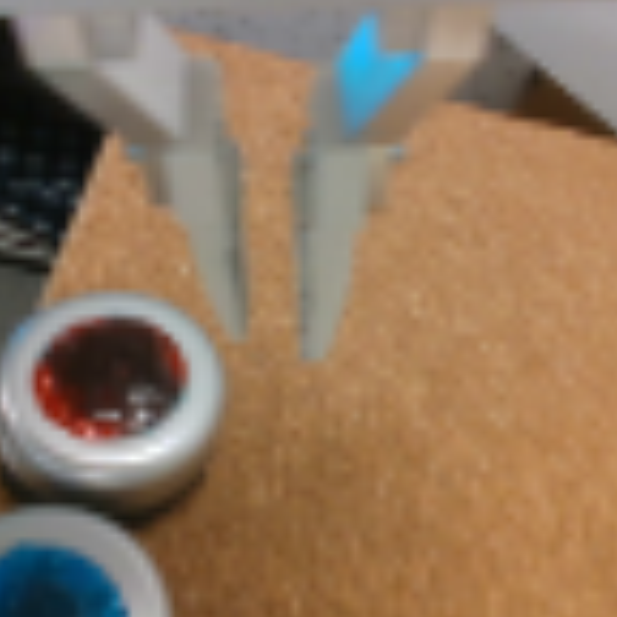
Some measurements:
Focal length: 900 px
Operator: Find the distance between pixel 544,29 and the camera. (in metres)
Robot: 1.008 m or so.
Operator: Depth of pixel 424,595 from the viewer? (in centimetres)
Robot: Somewhere near 28.7 cm.
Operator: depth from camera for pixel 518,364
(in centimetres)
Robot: Estimated at 34.7 cm.
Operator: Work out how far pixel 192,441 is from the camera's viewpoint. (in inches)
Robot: Approximately 10.4 in.
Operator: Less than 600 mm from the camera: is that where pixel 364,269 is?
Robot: Yes
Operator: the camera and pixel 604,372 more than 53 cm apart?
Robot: No
